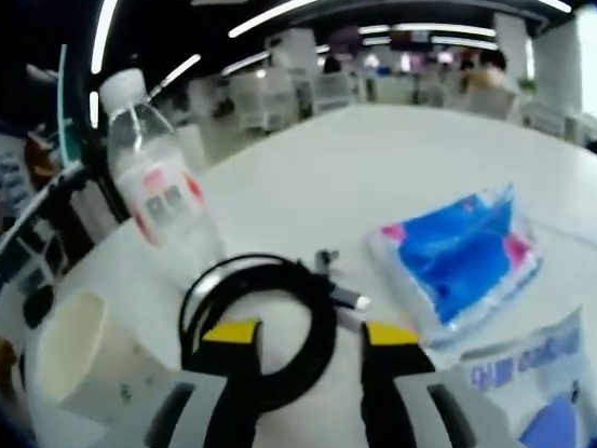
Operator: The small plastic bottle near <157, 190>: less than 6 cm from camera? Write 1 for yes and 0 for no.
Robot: 0
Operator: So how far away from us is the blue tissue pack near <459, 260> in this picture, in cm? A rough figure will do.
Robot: That's 12 cm.
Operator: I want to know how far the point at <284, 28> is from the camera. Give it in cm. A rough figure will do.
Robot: 336 cm or so.
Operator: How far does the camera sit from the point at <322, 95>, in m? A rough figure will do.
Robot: It's about 2.38 m away.
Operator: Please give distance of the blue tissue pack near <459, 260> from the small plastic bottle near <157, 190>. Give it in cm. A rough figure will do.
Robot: About 20 cm apart.
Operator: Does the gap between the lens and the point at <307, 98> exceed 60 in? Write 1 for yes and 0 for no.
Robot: 1
